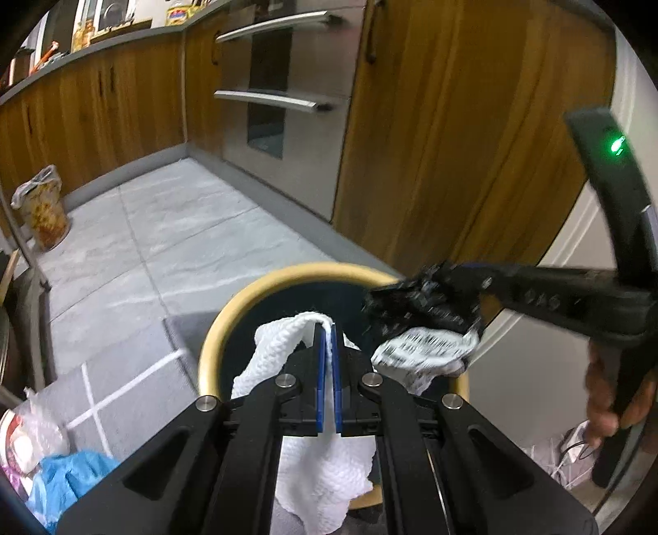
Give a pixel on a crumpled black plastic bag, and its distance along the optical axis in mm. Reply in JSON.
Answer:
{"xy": [423, 304], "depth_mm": 186}

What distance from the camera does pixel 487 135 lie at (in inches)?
11.27

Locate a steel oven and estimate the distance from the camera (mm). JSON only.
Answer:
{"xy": [284, 103], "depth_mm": 476}

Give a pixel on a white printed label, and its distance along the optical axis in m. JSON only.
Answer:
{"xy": [427, 350], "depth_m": 0.156}

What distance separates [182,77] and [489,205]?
1.411 metres

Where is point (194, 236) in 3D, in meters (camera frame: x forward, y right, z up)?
(0.718, -0.418, 0.104)

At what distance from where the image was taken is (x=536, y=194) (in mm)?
272

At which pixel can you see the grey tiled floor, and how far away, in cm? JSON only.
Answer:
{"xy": [185, 230], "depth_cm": 73.4}

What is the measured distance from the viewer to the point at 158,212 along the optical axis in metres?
0.793

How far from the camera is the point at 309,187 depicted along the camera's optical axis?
630mm

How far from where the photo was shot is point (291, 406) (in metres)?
0.070

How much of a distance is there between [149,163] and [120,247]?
66.9 cm

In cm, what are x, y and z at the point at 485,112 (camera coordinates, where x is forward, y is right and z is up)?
(26.9, 23.8, 23.7)

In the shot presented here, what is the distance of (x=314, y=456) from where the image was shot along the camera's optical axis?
0.103 metres

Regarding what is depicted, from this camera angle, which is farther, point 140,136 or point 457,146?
point 140,136

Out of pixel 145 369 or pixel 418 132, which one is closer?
pixel 145 369

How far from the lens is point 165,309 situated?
518 millimetres

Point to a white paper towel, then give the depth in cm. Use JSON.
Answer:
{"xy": [284, 345], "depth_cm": 13.5}

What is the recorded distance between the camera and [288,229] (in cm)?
79.2

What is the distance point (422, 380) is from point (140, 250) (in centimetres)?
83.0

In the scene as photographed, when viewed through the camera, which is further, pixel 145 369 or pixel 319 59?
pixel 319 59

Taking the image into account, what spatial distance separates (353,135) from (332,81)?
0.132 m
